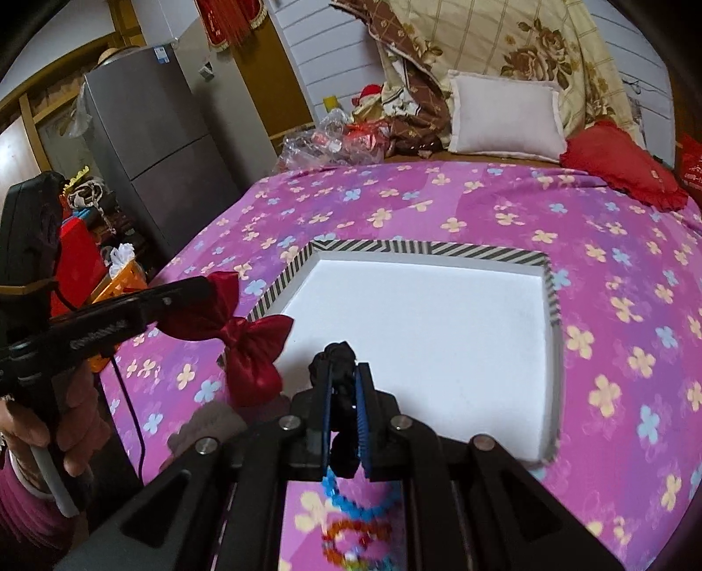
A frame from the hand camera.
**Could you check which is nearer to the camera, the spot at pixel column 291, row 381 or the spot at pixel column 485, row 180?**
The spot at pixel column 291, row 381 sits closer.

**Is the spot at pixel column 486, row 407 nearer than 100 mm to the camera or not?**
No

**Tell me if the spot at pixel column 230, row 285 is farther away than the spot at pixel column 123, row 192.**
No

